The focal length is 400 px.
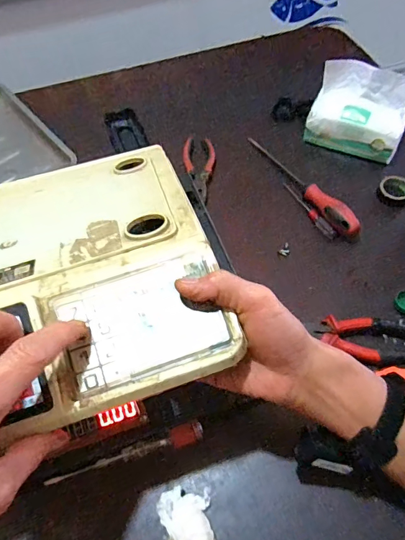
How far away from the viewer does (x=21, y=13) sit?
1285 millimetres

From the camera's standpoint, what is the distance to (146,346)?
280 millimetres

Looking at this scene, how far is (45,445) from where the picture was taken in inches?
10.47

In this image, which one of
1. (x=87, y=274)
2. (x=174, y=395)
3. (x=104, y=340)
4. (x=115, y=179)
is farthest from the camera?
(x=115, y=179)

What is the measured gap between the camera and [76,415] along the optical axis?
266 mm

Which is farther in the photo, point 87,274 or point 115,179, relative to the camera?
point 115,179

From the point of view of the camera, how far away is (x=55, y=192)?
1.506 ft

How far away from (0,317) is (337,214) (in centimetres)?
43.3

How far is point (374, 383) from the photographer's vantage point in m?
0.295

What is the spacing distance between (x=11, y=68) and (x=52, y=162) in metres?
0.876

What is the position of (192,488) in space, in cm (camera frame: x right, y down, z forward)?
(-1.0, 22.2, 37.7)

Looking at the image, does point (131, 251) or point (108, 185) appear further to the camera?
point (108, 185)

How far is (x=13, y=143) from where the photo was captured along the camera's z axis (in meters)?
0.658

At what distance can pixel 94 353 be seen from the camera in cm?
28.1

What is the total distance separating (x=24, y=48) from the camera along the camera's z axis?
1320 millimetres

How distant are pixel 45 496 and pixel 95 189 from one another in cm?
31.7

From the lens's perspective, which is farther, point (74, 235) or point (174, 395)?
point (174, 395)

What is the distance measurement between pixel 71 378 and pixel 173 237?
5.21 inches

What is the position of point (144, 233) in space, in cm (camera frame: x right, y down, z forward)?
(-4.6, -2.8, 34.1)

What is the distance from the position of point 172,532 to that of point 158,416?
11.0cm

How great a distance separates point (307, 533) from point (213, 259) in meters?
0.286

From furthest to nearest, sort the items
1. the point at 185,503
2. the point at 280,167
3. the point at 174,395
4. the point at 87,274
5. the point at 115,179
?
the point at 280,167 > the point at 115,179 > the point at 174,395 > the point at 185,503 > the point at 87,274

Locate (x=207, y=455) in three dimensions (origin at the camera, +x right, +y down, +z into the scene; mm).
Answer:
(6, 197, 397)
